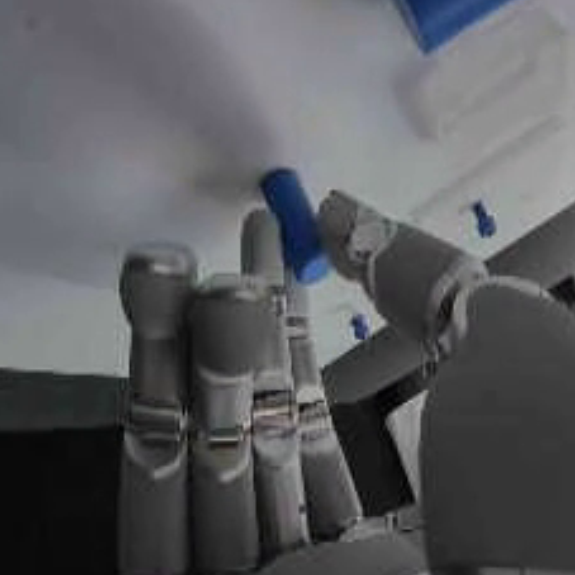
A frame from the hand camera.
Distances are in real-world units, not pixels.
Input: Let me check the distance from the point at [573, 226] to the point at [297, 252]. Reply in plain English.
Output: The real-world distance between the point at [573, 226] and the point at [297, 252] is approximately 393 mm.
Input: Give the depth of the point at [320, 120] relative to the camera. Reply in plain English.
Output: The z-distance from the camera to the point at [320, 120] is 134 mm.
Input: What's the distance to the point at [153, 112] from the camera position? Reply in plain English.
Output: The point at [153, 112] sits 111 mm from the camera.
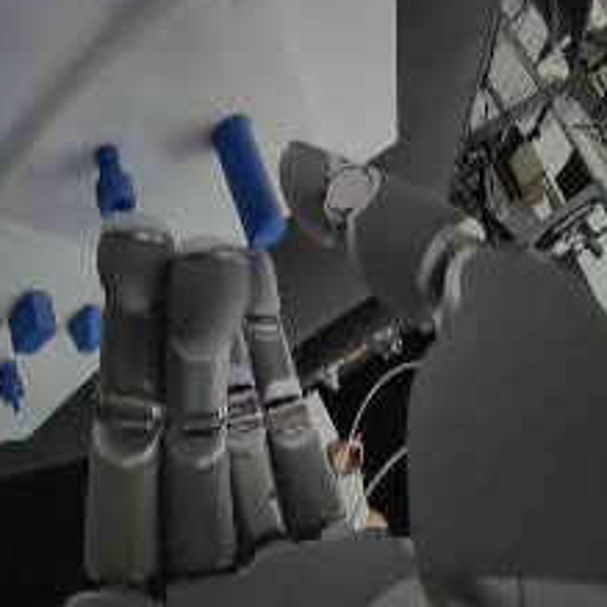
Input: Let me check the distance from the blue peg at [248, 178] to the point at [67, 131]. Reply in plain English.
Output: The real-world distance between the blue peg at [248, 178] and the point at [67, 131] is approximately 64 mm.
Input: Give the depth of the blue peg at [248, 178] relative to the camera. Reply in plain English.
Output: The z-distance from the camera to the blue peg at [248, 178] is 133 mm.
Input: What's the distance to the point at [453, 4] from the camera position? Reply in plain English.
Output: The point at [453, 4] sits 147 mm from the camera.
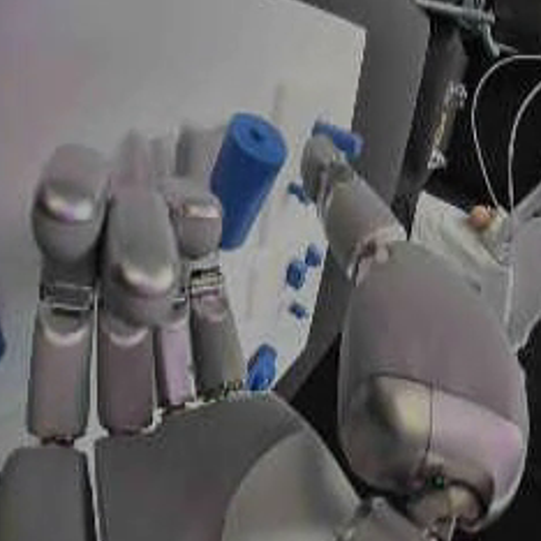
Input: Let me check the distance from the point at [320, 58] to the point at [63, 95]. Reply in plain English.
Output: The real-world distance between the point at [320, 58] and the point at [63, 95] is approximately 197 mm.
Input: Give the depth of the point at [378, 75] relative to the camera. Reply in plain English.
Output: The z-distance from the camera to the point at [378, 75] is 349 mm.
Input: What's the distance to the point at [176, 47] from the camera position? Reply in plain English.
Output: The point at [176, 47] sits 124 mm from the camera.
